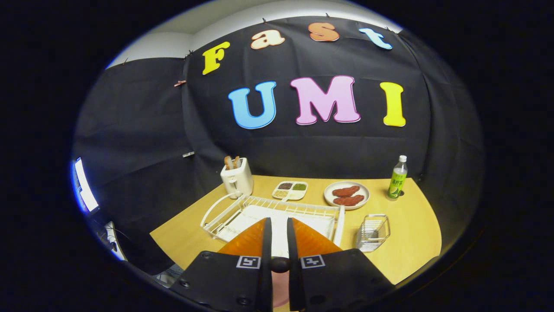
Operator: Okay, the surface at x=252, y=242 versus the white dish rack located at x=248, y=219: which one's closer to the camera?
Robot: the surface at x=252, y=242
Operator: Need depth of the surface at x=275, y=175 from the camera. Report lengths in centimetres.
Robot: 88.8cm
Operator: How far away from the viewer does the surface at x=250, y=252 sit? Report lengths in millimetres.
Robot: 76mm
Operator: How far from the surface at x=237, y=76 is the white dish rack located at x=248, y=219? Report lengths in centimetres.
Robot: 89.6cm
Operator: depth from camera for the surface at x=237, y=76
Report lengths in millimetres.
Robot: 702mm
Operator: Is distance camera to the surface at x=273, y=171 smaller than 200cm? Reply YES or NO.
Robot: YES
